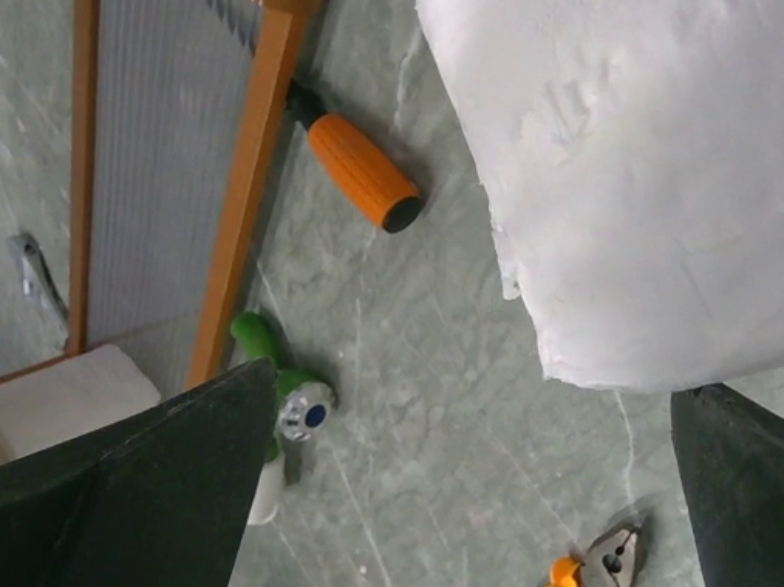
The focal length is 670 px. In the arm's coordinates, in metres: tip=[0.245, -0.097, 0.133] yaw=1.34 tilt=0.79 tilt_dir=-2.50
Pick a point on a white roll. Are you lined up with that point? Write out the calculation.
White roll: at (702, 78)
Spot straight below the gripper: (693, 238)
Error right in the image ≈ 0.041 m
Error up in the image ≈ 0.064 m
Image right, in the arm's axes = (cos(yaw), sin(yaw)) = (cos(1.34), sin(1.34)) = (0.229, 0.973)
Image up, in the arm's axes = (-sin(yaw), cos(yaw)) = (-0.973, 0.229)
Move = error right * image right + error up * image up = 0.041 * (0.229, 0.973) + 0.064 * (-0.973, 0.229) = (-0.053, 0.055) m
Goal = tip + move = (0.245, -0.097) + (-0.053, 0.055) = (0.192, -0.042) m
Distance to move = sqrt((-0.053)^2 + 0.055^2) = 0.076 m
Lined up (within 0.02 m)? 0.076 >= 0.02, so no
